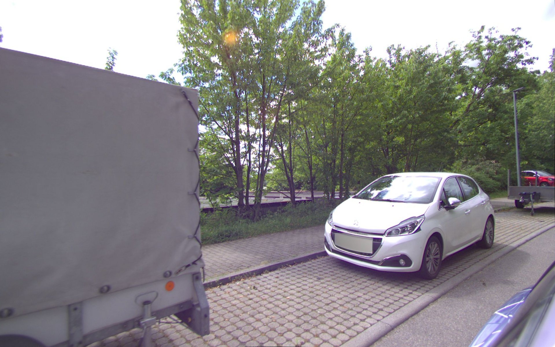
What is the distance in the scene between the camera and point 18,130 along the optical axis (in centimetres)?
142

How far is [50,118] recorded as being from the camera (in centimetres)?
151

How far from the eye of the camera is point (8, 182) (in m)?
1.39

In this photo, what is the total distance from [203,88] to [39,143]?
1.04m

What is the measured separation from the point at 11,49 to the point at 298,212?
8877mm

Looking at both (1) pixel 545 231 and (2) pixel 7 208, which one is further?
(1) pixel 545 231

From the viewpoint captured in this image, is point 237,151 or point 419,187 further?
point 237,151

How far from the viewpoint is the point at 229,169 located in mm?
8525

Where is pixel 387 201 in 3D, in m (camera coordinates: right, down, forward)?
(1.80, 0.48, 4.54)

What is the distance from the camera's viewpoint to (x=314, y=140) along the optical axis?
12461mm

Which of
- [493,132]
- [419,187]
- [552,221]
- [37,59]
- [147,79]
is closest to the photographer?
[37,59]

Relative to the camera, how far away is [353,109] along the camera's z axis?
10.8m

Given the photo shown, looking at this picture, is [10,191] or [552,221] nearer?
[10,191]

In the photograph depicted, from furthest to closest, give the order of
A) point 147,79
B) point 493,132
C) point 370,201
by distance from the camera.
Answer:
point 493,132 → point 370,201 → point 147,79

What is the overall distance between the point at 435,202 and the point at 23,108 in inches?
183

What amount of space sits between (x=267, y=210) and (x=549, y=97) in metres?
18.4

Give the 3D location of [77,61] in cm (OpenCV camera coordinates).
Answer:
(-107, -57, 157)

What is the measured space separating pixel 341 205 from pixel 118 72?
4071 mm

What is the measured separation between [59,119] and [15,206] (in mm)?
461

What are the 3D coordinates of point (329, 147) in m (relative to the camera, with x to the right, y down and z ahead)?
(2.21, -0.84, 11.30)

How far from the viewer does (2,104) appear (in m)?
1.39

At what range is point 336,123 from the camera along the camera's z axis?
1131 cm

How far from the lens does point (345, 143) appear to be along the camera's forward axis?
13477 mm
